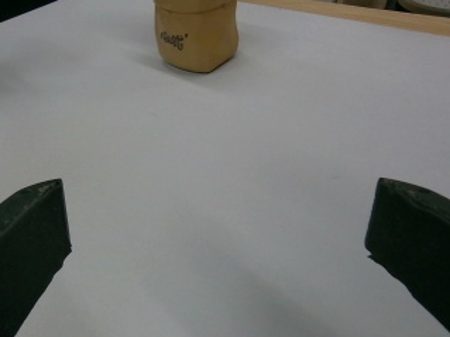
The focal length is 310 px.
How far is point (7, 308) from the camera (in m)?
0.063
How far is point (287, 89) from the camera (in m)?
0.262
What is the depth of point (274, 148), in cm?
21.3
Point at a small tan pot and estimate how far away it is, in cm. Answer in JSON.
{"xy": [196, 23], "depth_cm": 26.7}
